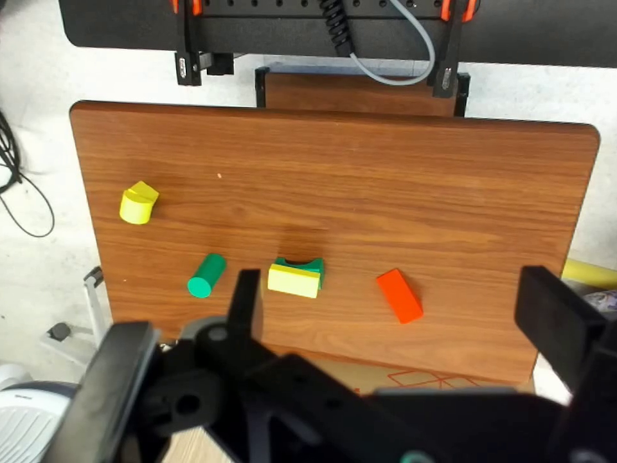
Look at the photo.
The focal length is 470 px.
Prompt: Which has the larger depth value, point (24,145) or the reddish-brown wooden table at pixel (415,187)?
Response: Point (24,145) is farther.

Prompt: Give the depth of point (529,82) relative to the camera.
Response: Its depth is about 1.080 metres.

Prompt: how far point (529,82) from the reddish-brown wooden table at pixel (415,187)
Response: Somewhere around 0.739 metres.

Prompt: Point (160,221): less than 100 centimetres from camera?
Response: yes

